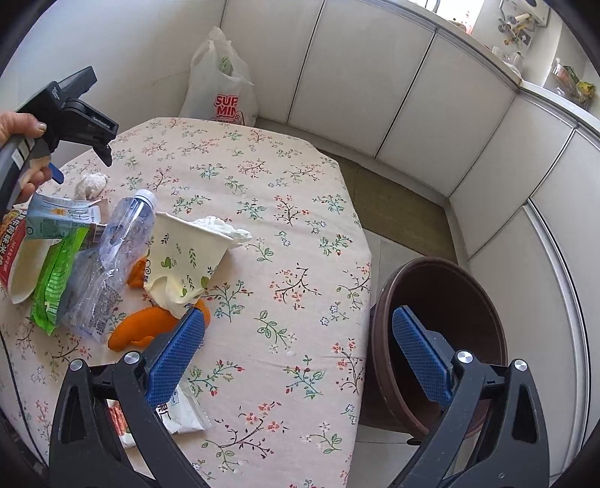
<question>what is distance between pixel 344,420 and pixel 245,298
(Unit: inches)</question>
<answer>6.3 inches</answer>
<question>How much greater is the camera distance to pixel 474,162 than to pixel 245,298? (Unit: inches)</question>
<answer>20.2 inches</answer>
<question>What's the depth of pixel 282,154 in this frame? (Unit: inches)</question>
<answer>16.0 inches</answer>
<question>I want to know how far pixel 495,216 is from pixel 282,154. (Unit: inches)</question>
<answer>27.8 inches</answer>
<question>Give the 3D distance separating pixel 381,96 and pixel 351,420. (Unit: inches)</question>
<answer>36.7 inches</answer>
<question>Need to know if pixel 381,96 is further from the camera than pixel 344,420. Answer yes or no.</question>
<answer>Yes</answer>
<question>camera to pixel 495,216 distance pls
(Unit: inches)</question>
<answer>22.1 inches</answer>
